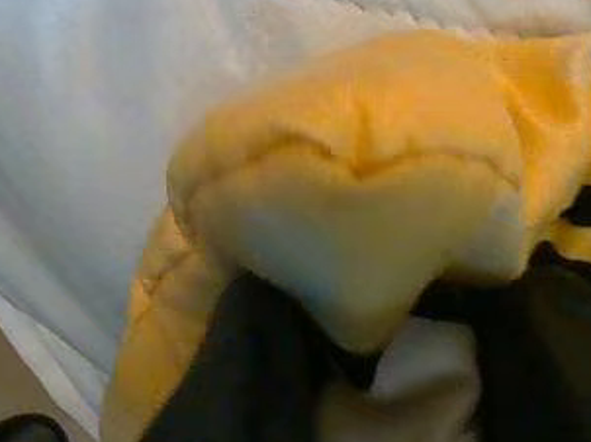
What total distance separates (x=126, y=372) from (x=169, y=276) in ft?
0.069

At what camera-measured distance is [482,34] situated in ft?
0.315

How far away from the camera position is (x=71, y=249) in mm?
136

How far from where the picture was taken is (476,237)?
0.241 ft

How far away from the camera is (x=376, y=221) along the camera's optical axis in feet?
0.232

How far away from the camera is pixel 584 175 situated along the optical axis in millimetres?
93

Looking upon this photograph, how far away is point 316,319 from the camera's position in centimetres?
7.8

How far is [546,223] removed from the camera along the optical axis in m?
0.093

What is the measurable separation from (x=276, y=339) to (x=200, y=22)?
0.051m

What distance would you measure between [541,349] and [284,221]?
2.6 centimetres

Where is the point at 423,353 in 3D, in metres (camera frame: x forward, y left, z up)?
(0.080, -0.013, -0.014)

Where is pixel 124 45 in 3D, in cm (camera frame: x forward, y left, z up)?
(11.4, 2.5, 2.5)

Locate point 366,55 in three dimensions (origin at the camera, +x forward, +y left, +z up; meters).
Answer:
(0.089, -0.008, 0.018)

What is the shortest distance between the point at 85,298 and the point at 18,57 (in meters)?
0.048

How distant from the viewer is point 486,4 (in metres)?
0.095

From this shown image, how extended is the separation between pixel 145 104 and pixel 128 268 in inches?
1.19

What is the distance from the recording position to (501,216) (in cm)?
7.3
